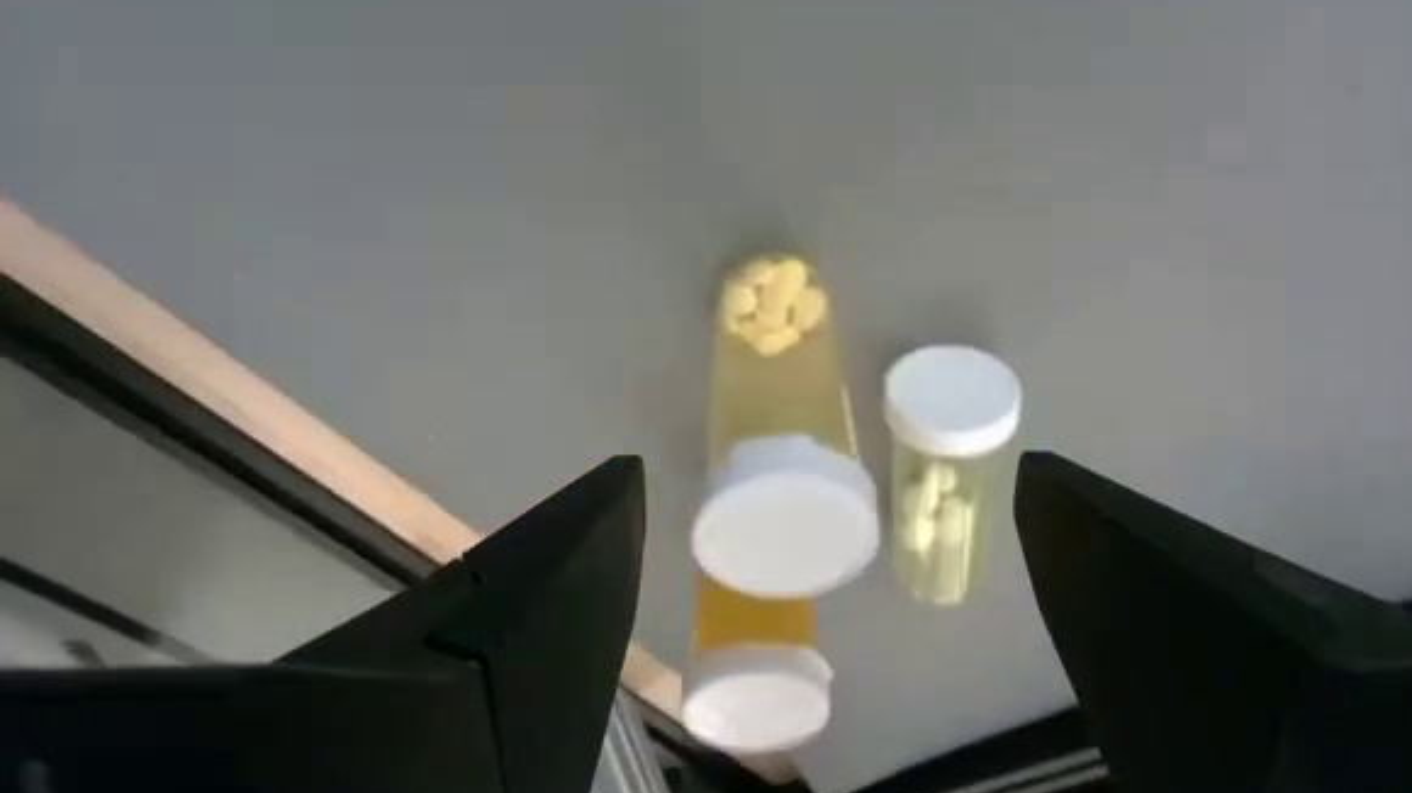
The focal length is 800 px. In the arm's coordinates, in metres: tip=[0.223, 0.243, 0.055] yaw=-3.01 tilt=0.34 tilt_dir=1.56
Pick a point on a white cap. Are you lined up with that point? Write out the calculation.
White cap: at (787, 529)
Spot straight below the gripper: (848, 500)
Error right in the image ≈ -0.008 m
Error up in the image ≈ -0.002 m
Image right, in the arm's axes = (cos(yaw), sin(yaw)) = (cos(-3.01), sin(-3.01)) = (-0.991, -0.131)
Image up, in the arm's axes = (-sin(yaw), cos(yaw)) = (0.131, -0.991)
Move = error right · image right + error up · image up = -0.008 · (-0.991, -0.131) + (-0.002) · (0.131, -0.991) = (0.008, 0.003) m
Target = tip + move = (0.223, 0.243) + (0.008, 0.003) = (0.231, 0.246) m
Length of the move = √(0.008² + 0.003²) = 0.009 m
Lined up (within 0.02 m)? 0.009 < 0.02, so yes
